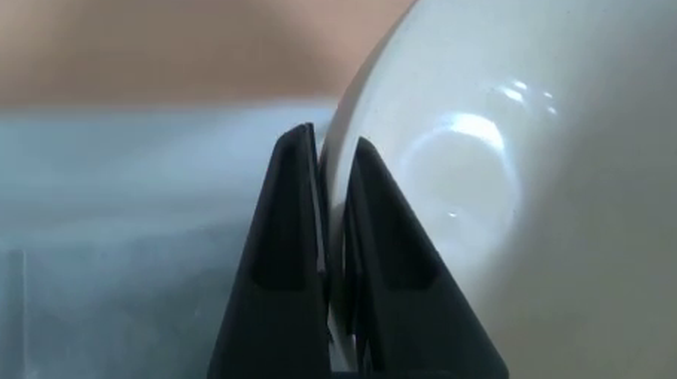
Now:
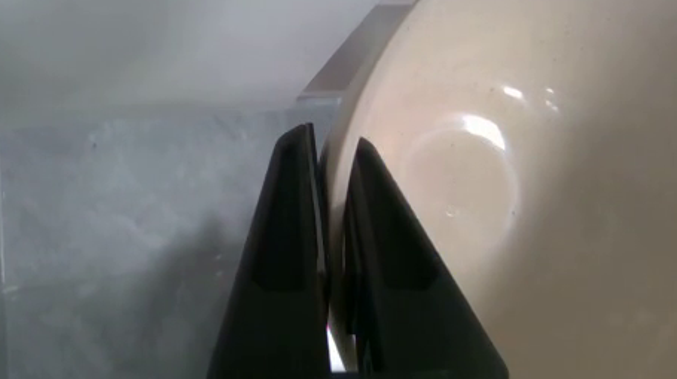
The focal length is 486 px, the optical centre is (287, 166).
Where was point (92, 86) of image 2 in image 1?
[107, 227]
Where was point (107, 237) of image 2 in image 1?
[111, 328]
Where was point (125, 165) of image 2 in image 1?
[127, 267]
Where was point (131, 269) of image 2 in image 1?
[131, 356]
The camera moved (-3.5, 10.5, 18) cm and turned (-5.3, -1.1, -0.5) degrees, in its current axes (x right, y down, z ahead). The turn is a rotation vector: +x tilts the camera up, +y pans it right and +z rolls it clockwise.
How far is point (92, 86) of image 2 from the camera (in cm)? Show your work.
Same point in image 1: (107, 227)
Lens distortion: small
Corrected for the turn = (107, 227) rotated by (5.3, 1.1, 0.5) degrees = (118, 180)
Parallax in y = 180 - 86 = 94 px
Pixels from centre = 180 - 166 = 14 px
Depth = (focal length × move down - pixels from centre × move ahead) / parallax = (486 × 10.5 - 14 × 18) / 94 = (5103 - 252) / 94 = 4851 / 94 = 51.6 cm
